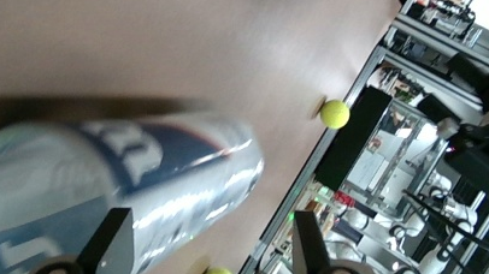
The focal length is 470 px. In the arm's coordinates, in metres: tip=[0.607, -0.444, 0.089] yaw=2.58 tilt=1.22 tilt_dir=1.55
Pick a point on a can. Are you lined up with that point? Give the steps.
Can: pixel (36, 189)
Where the gripper would land if lowered straight down: (127, 188)
Offset right in the image ≈ -0.020 m
Offset up in the image ≈ 0.009 m
Image right, in the arm's axes = (cos(yaw), sin(yaw)) = (cos(2.58), sin(2.58)) = (-0.846, 0.533)
Image up, in the arm's axes = (-sin(yaw), cos(yaw)) = (-0.533, -0.846)
Move = offset right × image right + offset up × image up = -0.020 × (-0.846, 0.533) + 0.009 × (-0.533, -0.846) = (0.012, -0.018) m
Goal = tip + move = (0.607, -0.444) + (0.012, -0.018) = (0.619, -0.462) m
Distance to move = √(0.012² + (-0.018)²) = 0.022 m
Lined up (within 0.02 m)? 0.022 ≥ 0.02, so no
